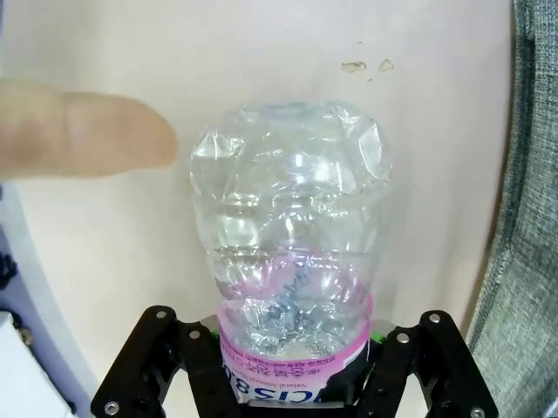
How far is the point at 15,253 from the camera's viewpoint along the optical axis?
1.08 meters

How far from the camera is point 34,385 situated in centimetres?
124.8

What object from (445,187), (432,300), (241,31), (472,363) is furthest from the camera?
(432,300)

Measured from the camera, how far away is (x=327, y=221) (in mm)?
93

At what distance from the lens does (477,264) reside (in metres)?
0.16

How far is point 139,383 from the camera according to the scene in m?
0.08

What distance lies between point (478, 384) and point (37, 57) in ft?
0.71

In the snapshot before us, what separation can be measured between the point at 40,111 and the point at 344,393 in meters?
0.17

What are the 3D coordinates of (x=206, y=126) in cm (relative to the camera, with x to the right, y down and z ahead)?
(-3.1, -3.5, 12.3)

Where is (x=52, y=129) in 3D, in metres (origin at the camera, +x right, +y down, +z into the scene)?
(-0.106, -0.039, 0.116)

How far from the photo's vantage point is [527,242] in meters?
0.12

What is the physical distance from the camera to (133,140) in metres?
0.12

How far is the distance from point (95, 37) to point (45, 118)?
0.147 ft

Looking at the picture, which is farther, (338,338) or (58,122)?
(58,122)

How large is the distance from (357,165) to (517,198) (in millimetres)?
101

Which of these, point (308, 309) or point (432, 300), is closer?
point (308, 309)

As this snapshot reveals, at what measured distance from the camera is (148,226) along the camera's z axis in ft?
0.45
